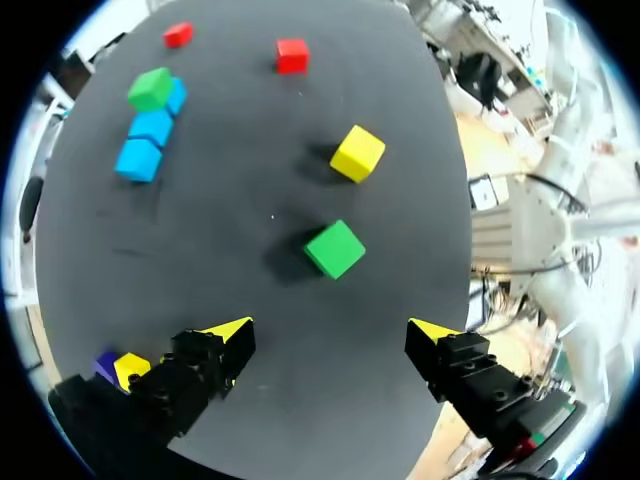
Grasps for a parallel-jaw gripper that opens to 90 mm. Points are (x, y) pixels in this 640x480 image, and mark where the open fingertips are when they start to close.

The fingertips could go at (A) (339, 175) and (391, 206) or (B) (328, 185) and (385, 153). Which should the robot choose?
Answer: B

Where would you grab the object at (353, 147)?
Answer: [[327, 143], [378, 175]]

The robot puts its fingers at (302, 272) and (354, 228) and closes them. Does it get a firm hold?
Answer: Yes

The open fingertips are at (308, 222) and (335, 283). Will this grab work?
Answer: Yes

